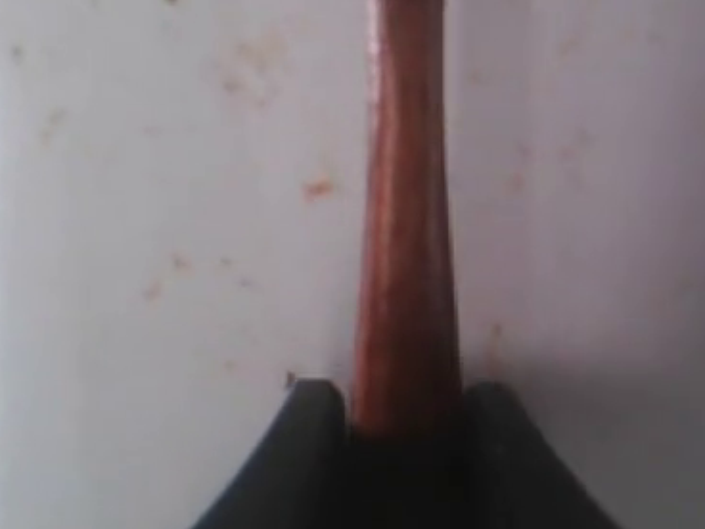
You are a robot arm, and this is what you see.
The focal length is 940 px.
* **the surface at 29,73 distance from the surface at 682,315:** 9cm
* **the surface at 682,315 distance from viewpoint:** 12cm
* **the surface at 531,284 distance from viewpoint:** 12cm
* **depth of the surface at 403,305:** 10cm
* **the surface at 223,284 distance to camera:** 12cm
